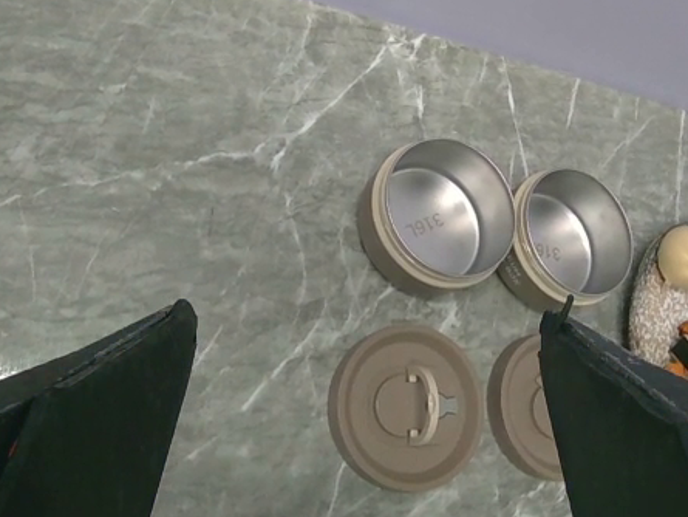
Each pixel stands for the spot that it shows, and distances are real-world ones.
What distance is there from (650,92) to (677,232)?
18.1 centimetres

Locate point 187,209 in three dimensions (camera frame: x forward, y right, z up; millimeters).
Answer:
(429, -108, 34)

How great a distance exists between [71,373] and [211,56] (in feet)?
1.339

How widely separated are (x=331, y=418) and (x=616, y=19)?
429 millimetres

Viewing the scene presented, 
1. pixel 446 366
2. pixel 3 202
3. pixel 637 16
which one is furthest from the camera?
pixel 637 16

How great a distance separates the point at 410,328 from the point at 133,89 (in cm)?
26.3

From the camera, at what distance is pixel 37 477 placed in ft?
0.291

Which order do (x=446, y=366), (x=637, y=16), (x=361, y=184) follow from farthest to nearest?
(x=637, y=16)
(x=361, y=184)
(x=446, y=366)

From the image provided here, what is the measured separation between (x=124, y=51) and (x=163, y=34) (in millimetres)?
32

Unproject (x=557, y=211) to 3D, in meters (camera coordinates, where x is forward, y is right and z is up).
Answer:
(0.520, 0.188, 0.042)

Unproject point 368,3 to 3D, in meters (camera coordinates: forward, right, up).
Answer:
(0.521, 0.022, 0.221)

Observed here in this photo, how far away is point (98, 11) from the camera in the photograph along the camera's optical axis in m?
0.447

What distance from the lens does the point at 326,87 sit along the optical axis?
0.495 m

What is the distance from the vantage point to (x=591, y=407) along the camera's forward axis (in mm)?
108

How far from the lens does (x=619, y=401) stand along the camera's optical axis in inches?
3.73

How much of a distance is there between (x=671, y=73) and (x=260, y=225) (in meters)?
0.459

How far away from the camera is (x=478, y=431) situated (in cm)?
44.3

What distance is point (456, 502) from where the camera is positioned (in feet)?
1.436

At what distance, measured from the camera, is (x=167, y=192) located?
428 mm

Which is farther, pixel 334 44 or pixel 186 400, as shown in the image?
pixel 334 44

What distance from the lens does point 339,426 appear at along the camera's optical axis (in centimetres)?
41.1

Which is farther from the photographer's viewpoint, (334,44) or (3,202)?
(334,44)

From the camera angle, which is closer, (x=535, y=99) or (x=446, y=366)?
(x=446, y=366)
